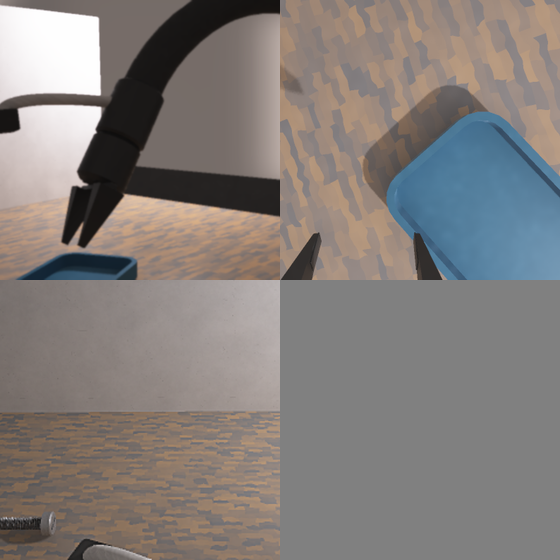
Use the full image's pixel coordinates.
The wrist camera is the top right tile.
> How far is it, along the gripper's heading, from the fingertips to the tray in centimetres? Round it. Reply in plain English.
Along the tool axis, the tray sits beyond the tool tip by 5 centimetres.
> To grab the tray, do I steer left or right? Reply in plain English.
To bring the tool in line with the tray, nudge it right.
